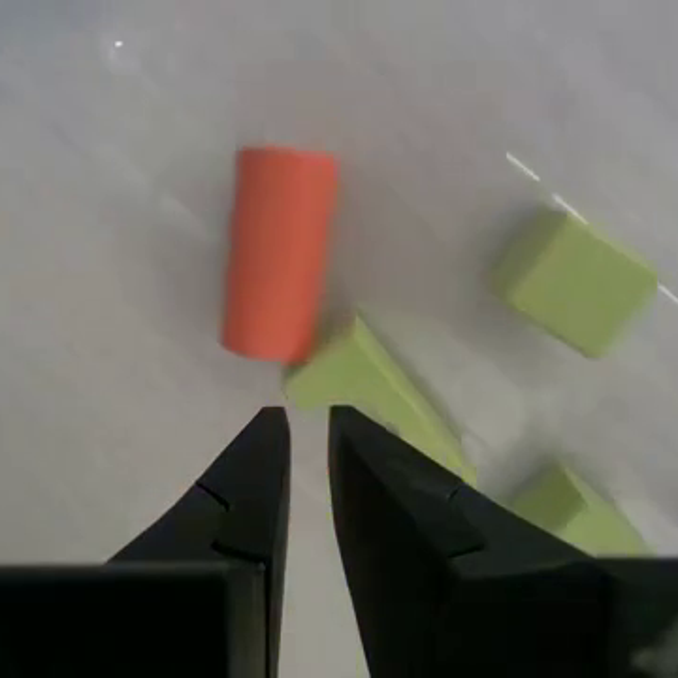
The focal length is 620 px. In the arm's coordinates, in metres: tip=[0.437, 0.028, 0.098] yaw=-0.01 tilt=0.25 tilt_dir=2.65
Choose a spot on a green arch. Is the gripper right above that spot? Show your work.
Green arch: at (377, 388)
Where the gripper would land: (354, 342)
Error right in the image ≈ 0.007 m
Error up in the image ≈ -0.013 m
Image right, in the arm's axes = (cos(yaw), sin(yaw)) = (cos(-0.01), sin(-0.01)) = (1.000, -0.010)
Image up, in the arm's axes = (-sin(yaw), cos(yaw)) = (0.010, 1.000)
Move = error right · image right + error up · image up = 0.007 · (1.000, -0.010) + (-0.013) · (0.010, 1.000) = (0.007, -0.013) m
Goal = tip + move = (0.437, 0.028) + (0.007, -0.013) = (0.444, 0.015) m
Distance to move = √(0.007² + (-0.013)²) = 0.015 m
Lined up (within 0.02 m)? 0.015 < 0.02, so yes
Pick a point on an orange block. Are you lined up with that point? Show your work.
Orange block: at (279, 281)
Where the gripper would land: (354, 342)
Error right in the image ≈ -0.022 m
Error up in the image ≈ 0.017 m
Image right, in the arm's axes = (cos(yaw), sin(yaw)) = (cos(-0.01), sin(-0.01)) = (1.000, -0.010)
Image up, in the arm's axes = (-sin(yaw), cos(yaw)) = (0.010, 1.000)
Move = error right · image right + error up · image up = -0.022 · (1.000, -0.010) + 0.017 · (0.010, 1.000) = (-0.022, 0.017) m
Goal = tip + move = (0.437, 0.028) + (-0.022, 0.017) = (0.415, 0.045) m
Distance to move = √((-0.022)² + 0.017²) = 0.028 m
Lined up (within 0.02 m)? 0.028 ≥ 0.02, so no
